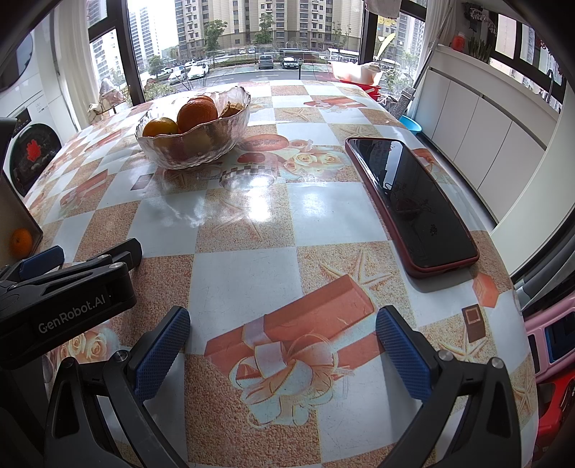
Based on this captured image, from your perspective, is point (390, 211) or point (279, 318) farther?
point (390, 211)

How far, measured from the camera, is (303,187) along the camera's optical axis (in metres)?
0.173

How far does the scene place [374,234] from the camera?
14.6cm

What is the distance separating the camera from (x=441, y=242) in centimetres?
12.8

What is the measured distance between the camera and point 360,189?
173 millimetres

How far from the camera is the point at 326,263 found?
0.133 metres

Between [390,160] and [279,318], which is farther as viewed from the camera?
[390,160]

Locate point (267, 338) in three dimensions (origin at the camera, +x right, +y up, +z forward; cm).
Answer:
(-0.7, -4.8, 10.7)

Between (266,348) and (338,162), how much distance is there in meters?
0.172

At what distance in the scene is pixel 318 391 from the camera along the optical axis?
0.090 m

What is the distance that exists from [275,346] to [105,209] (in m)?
0.204

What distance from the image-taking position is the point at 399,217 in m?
0.142

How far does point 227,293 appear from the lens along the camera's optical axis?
12.1cm

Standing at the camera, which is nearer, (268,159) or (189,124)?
(189,124)

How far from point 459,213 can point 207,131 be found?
236mm

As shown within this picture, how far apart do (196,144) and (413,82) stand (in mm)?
1784

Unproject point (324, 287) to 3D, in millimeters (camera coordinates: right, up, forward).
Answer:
(24, -24, 123)

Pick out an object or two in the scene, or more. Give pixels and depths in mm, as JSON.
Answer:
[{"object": "red case", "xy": [409, 201], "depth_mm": 152}]
